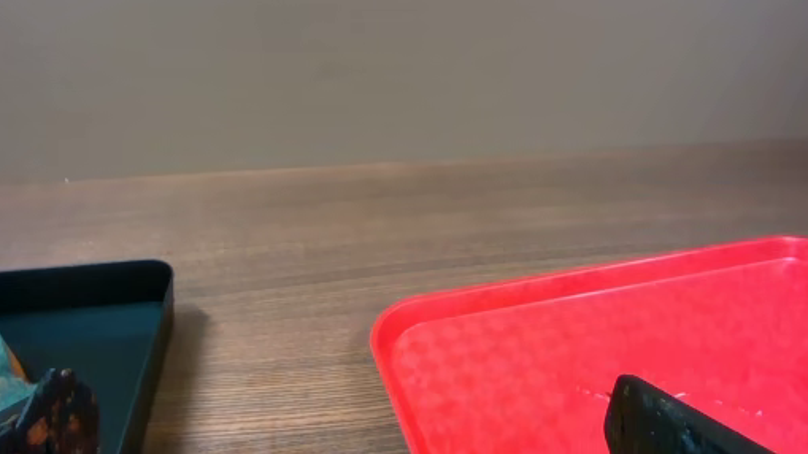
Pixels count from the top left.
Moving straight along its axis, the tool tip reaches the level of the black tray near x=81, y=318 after 237 millimeters.
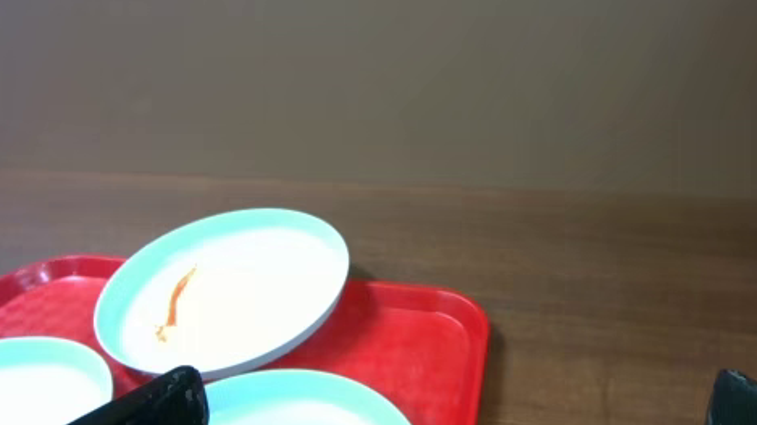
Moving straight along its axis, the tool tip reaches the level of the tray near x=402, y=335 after 235 millimeters.
